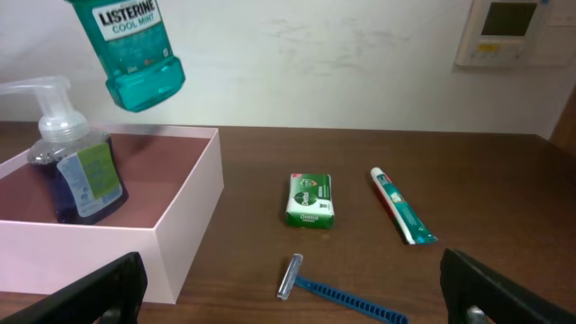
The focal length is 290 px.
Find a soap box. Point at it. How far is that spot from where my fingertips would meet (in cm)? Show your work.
Where the fingertips would meet: at (284, 268), depth ≈ 9.5 cm
Soap box: at (309, 208), depth ≈ 34.6 cm
Ahead = object depth − fingertip depth = 34.6 − 9.5 = 25.1 cm
Right of the fingertips ≈ 2.8 cm
Down from the fingertips ≈ 2.1 cm
Total distance = √(ahead² + right² + down²) = √(25.1² + 2.8² + 2.1²) = 25.3 cm
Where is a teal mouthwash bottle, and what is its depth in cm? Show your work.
Location: (122, 23)
Edge pixels: (99, 57), (164, 28)
Span in pixels = √((164 − 99)² + (57 − 28)²) = 71 px
True span ≈ 6.1 cm
Distance = focal length × true span / span in pixels = 290 × 6.1 / 71 = 24.9 cm
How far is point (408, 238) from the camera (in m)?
0.333
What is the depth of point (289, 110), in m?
0.612
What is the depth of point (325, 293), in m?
0.271
